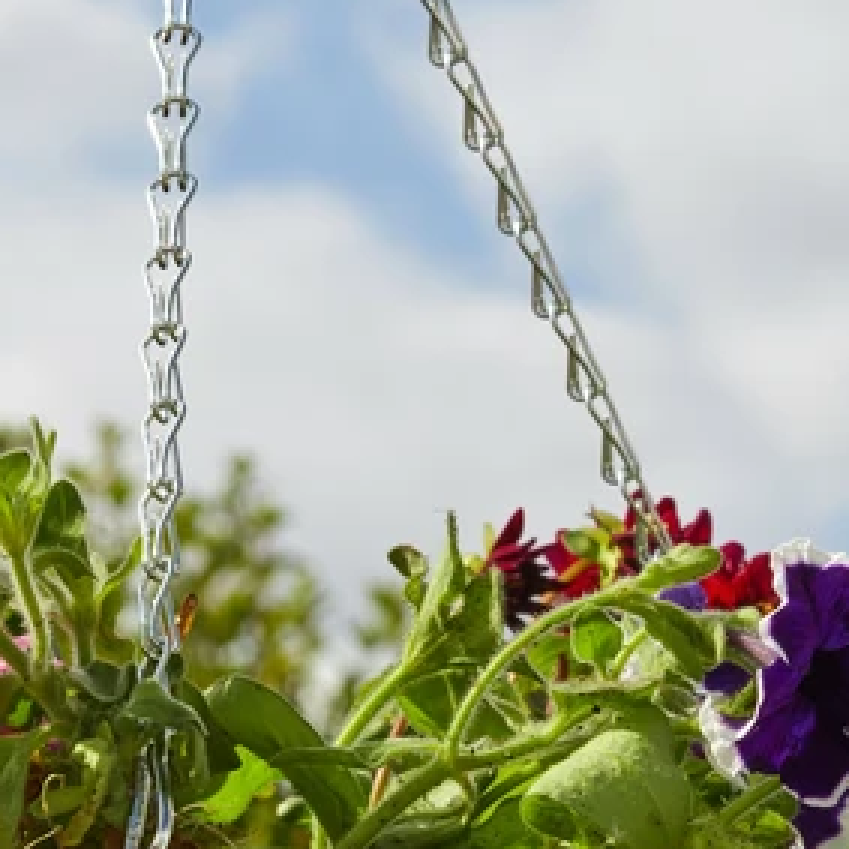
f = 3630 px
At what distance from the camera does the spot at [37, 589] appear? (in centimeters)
It's roughly 83.7 centimeters from the lens.
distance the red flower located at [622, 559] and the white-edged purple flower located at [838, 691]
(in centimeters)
Roughly 23.6 centimeters.
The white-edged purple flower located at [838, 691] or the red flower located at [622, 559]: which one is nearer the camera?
The white-edged purple flower is closest.
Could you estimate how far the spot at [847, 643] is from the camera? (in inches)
Approximately 33.5 inches.
